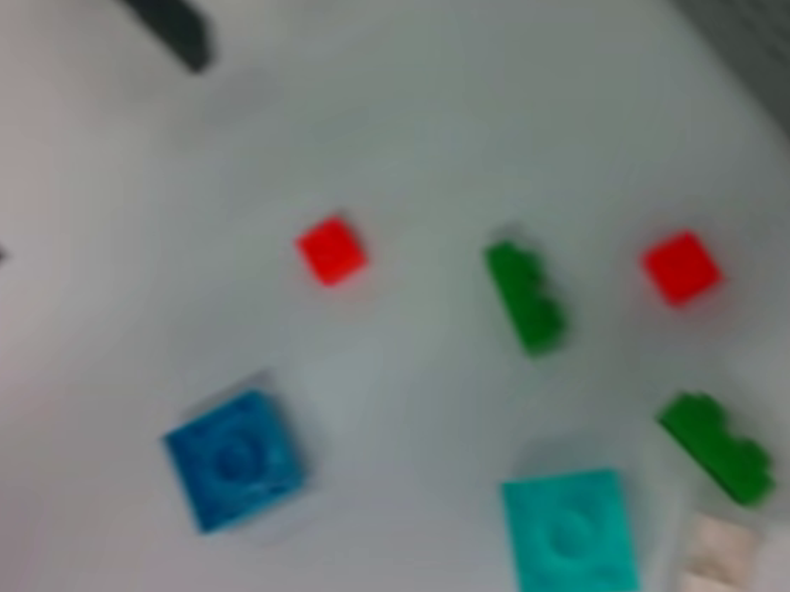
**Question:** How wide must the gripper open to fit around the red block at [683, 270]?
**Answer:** 0.016 meters

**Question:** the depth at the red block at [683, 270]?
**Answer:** 0.243 meters

